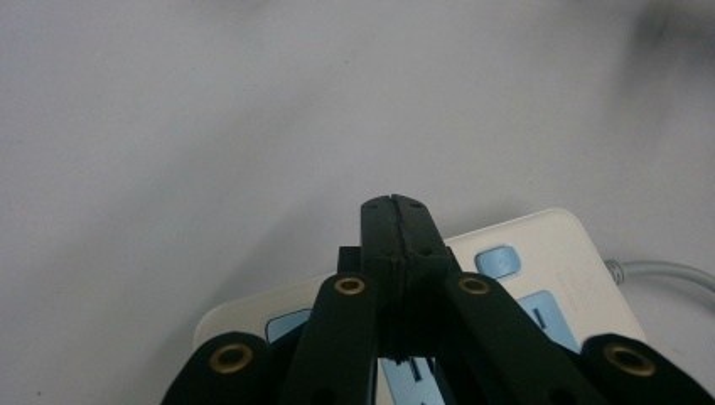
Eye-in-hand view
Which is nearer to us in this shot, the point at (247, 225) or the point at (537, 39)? point at (247, 225)
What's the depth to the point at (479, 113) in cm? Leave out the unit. 22.0
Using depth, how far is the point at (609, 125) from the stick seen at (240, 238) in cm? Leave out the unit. Not in this picture.
